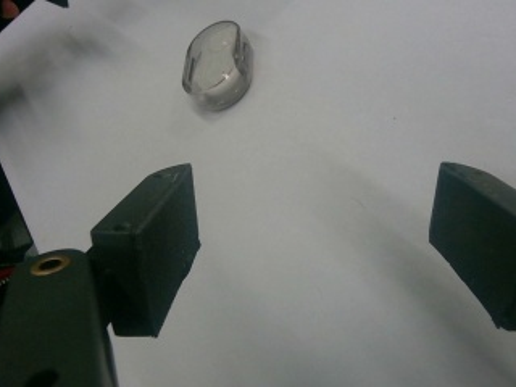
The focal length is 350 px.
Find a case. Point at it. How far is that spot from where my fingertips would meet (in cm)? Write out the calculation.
Where the fingertips would meet: pixel (317, 213), depth ≈ 11.2 cm
Case: pixel (216, 62), depth ≈ 21.4 cm
Ahead = object depth − fingertip depth = 21.4 − 11.2 = 10.2 cm
Right of the fingertips ≈ -5.3 cm
Down from the fingertips ≈ -8.7 cm
Straight-line distance = √(ahead² + right² + down²) = √(10.2² + (-5.3)² + (-8.7)²) = 14.4 cm
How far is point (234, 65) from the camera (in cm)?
20.6
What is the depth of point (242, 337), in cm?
14.7
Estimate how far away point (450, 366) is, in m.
0.11
